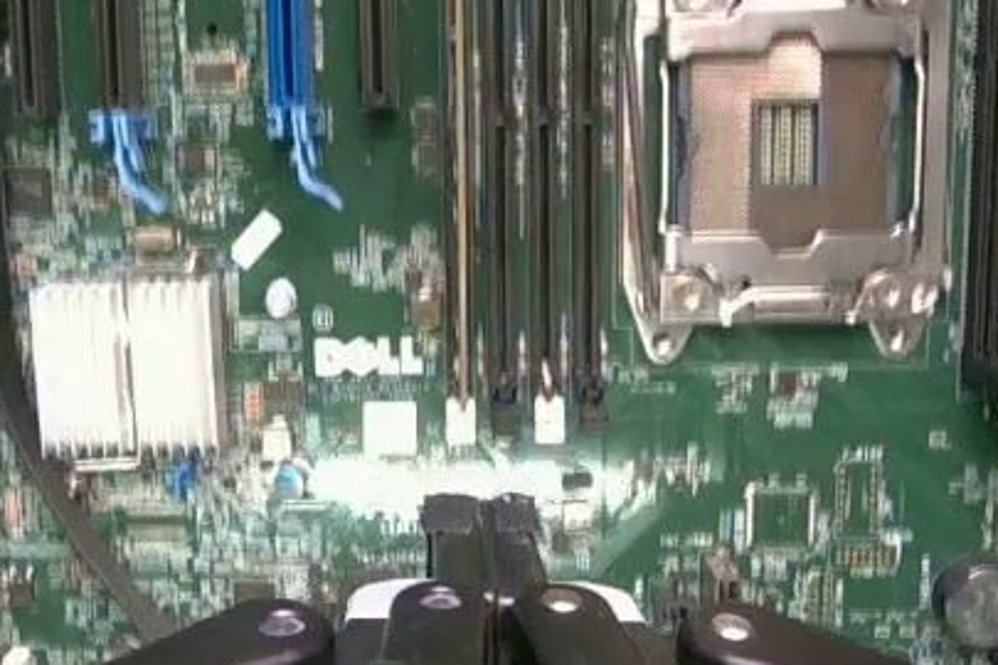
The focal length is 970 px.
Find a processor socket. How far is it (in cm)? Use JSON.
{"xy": [787, 94], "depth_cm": 22.8}
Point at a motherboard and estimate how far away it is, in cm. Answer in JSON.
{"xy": [533, 99], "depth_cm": 23.2}
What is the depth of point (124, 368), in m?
0.24
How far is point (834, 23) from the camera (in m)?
0.22
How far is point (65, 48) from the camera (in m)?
0.24
